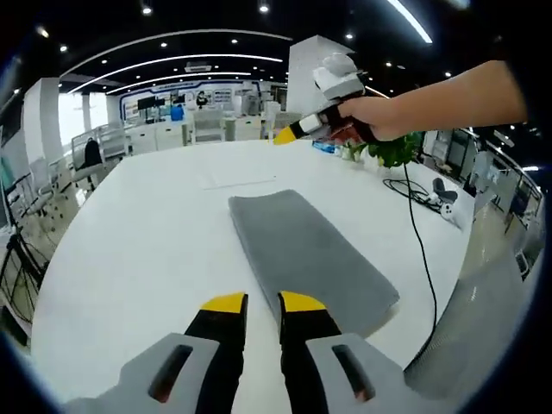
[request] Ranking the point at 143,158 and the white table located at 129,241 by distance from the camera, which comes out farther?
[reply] the point at 143,158
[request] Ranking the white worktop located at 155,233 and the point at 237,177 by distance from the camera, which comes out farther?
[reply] the point at 237,177
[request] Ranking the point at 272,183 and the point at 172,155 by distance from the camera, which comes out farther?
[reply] the point at 172,155
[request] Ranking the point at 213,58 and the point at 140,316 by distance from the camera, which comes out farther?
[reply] the point at 213,58
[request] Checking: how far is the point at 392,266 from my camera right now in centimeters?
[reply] It's 28.9 centimeters away.
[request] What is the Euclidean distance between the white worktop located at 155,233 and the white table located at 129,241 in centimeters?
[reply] They're about 6.4 centimeters apart.
